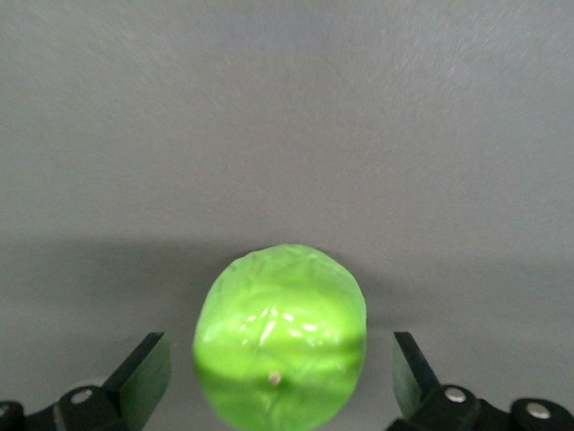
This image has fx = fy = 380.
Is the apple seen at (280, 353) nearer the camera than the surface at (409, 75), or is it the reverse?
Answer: the apple seen at (280, 353)
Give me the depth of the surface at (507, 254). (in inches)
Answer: ~7.4 inches
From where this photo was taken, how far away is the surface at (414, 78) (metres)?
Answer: ~0.176 metres
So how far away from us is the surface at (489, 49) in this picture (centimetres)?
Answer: ~17.2 centimetres
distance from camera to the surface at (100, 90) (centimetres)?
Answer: ~18.3 centimetres
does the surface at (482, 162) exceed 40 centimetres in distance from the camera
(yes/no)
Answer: no
